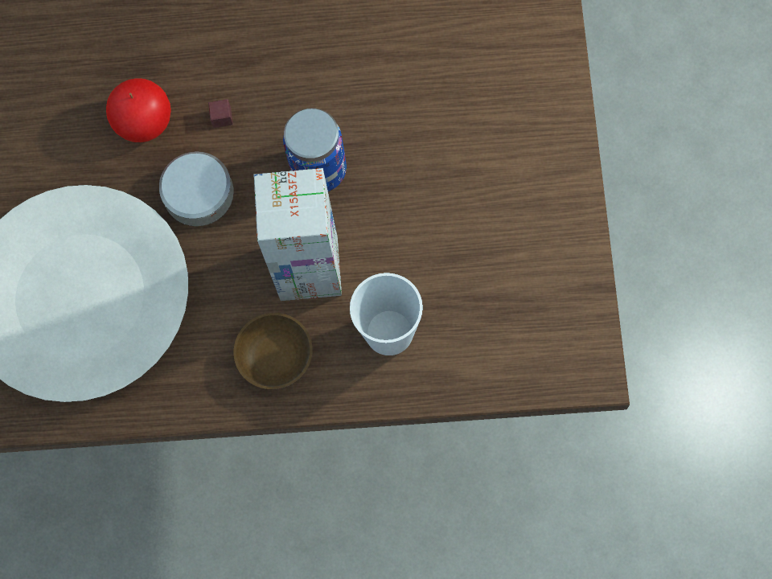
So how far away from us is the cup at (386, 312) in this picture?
Roughly 1.55 metres from the viewpoint.
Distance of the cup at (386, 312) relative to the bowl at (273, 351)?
About 0.14 metres, straight-line.
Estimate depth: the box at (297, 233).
I'd estimate 1.36 metres.
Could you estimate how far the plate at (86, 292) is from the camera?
That's 1.57 metres.
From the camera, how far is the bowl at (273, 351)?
Approximately 1.54 metres.
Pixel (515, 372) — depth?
It's 1.53 metres away.
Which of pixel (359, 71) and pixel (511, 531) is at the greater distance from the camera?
I'd go with pixel (511, 531).
